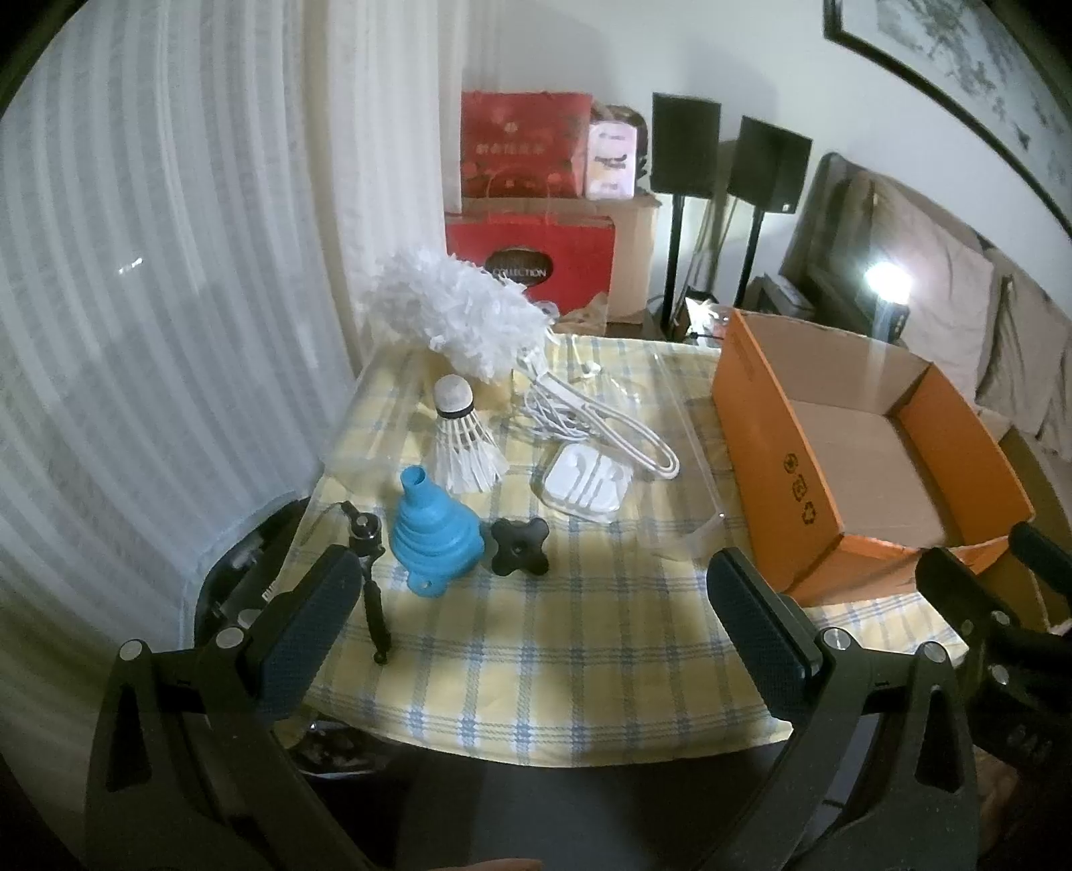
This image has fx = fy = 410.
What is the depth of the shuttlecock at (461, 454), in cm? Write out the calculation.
True size: about 8.0 cm
Opposite edges: (432, 393), (479, 492)
Size in the image = sqrt((479 - 432)^2 + (492 - 393)^2) = 110 px
Distance from the camera = focal length * true size / size in the image = 410 * 8.0 / 110 = 29.8 cm
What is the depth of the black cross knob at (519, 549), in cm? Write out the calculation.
True size: about 3.1 cm
Opposite edges: (518, 521), (521, 570)
Size in the image = sqrt((521 - 518)^2 + (570 - 521)^2) = 49 px
Distance from the camera = focal length * true size / size in the image = 410 * 3.1 / 49 = 25.9 cm
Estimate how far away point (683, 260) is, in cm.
107.5
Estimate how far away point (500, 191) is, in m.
0.648
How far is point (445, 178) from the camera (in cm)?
62.7
